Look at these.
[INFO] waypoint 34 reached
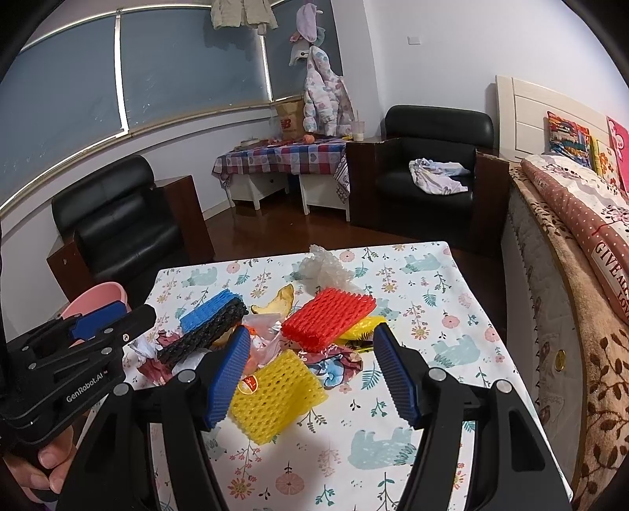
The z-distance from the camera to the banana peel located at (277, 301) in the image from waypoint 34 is 308 millimetres.
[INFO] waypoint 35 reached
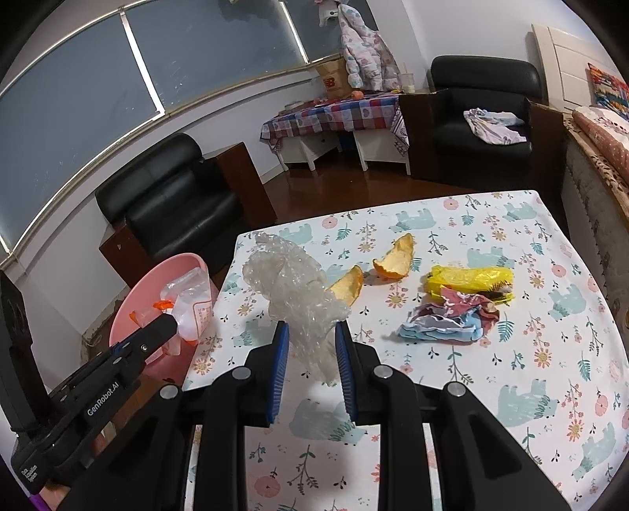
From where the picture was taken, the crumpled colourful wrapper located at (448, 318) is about 168 millimetres away.
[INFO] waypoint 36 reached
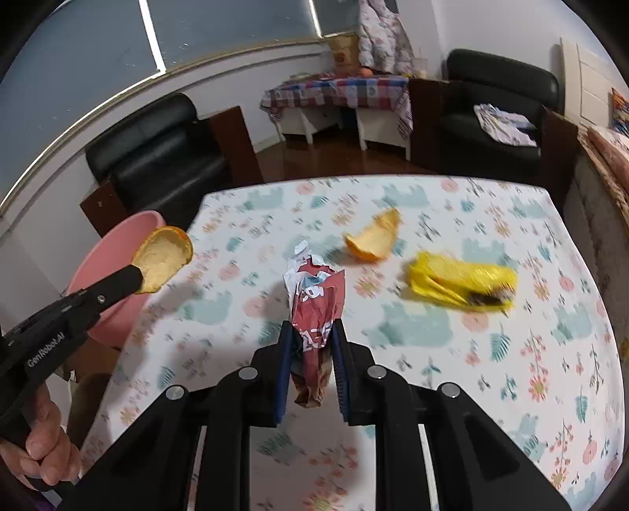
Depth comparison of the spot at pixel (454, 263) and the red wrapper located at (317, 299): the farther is the spot at pixel (454, 263).
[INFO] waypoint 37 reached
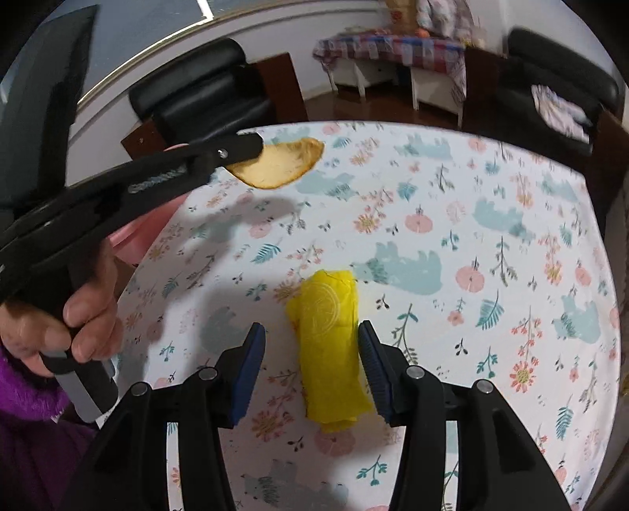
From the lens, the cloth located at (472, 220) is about 169 millimetres away.
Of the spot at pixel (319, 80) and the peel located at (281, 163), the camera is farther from the spot at pixel (319, 80).
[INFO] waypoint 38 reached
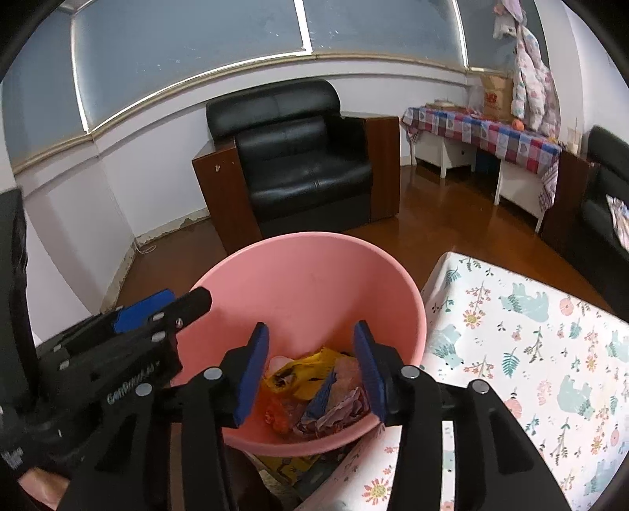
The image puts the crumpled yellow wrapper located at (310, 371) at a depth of 328 millimetres.
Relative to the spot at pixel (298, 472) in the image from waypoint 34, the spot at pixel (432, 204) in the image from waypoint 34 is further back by 959 millimetres.
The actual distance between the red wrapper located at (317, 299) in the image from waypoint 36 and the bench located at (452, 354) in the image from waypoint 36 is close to 107 millimetres.
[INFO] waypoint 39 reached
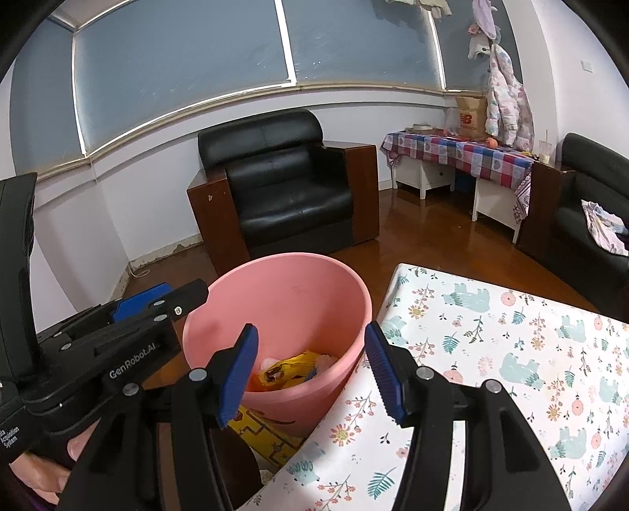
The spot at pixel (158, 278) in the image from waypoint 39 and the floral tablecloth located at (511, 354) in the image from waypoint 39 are 1750 millimetres apart.
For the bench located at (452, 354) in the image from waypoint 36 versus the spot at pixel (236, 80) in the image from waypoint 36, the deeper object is the spot at pixel (236, 80) in the image from waypoint 36.
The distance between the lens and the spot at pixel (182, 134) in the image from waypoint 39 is 1254 millimetres.
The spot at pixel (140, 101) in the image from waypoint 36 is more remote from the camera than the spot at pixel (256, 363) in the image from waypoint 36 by 936 millimetres.
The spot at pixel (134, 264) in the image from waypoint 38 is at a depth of 1375 millimetres.
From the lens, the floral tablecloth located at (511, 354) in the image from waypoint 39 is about 190 millimetres away.
